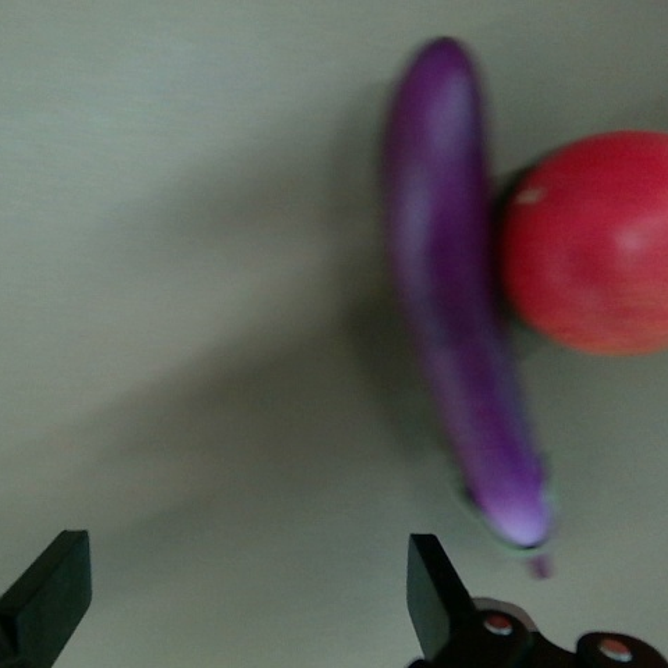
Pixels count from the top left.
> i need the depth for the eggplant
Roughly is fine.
0.19 m.
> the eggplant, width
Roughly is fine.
0.04 m.
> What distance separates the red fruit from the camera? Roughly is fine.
0.18 m.
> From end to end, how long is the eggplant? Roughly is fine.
0.21 m.
